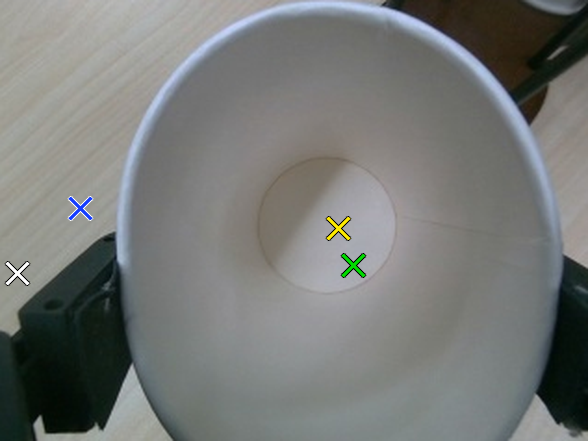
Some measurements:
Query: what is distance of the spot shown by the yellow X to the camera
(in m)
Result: about 0.148 m
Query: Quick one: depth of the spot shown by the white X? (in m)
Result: about 0.213 m
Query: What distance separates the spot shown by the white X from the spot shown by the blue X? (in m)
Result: about 0.049 m
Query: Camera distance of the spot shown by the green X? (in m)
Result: about 0.148 m
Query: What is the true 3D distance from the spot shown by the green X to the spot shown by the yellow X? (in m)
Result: about 0.015 m
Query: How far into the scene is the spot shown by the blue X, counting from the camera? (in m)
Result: about 0.220 m
